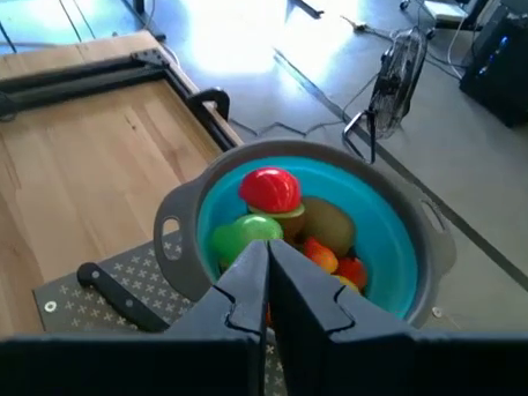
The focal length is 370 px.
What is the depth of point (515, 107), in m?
2.373
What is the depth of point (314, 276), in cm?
7.9
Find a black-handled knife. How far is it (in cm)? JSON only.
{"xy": [94, 276], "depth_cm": 31.4}
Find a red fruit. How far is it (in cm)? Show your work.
Location: (270, 187)
Edges: (239, 190), (299, 190)
Size in the image = 299 - 239 = 60 px
True size: about 5.2 cm
Distance = focal length * true size / size in the image = 370 * 5.2 / 60 = 32.1 cm
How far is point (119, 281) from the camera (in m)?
0.325
